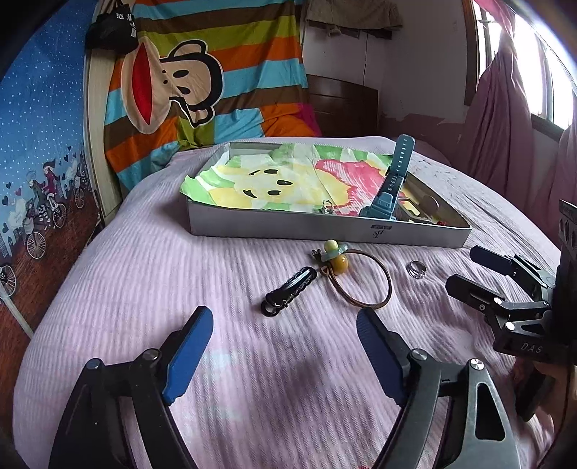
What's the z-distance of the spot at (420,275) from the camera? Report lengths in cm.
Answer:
Approximately 19.1 centimeters.
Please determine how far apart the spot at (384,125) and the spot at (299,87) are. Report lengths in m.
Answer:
My estimate is 0.777 meters.
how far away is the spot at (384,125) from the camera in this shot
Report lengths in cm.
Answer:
It's about 146.8 centimeters away.
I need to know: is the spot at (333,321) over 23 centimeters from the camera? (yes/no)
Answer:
no
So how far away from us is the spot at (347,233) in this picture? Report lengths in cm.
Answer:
Depth: 20.4 centimeters.
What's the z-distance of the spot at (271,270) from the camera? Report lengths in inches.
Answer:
The depth is 6.8 inches.
